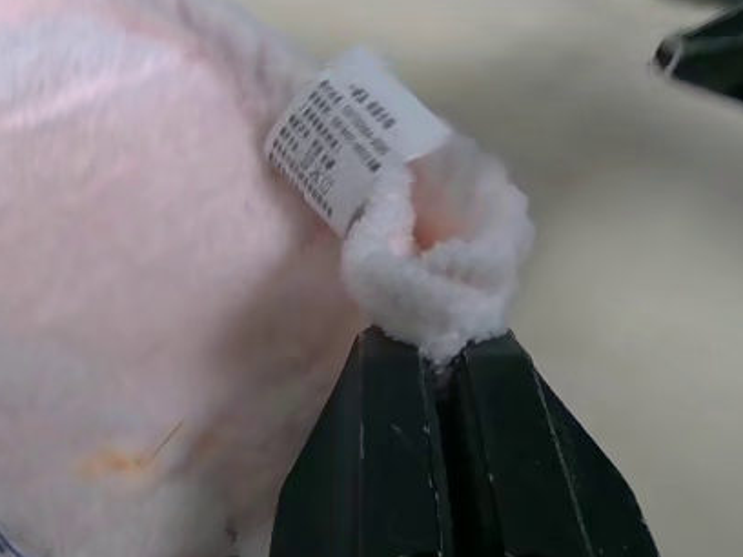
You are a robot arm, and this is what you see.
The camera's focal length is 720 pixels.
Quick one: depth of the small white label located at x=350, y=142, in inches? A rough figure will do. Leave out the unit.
4
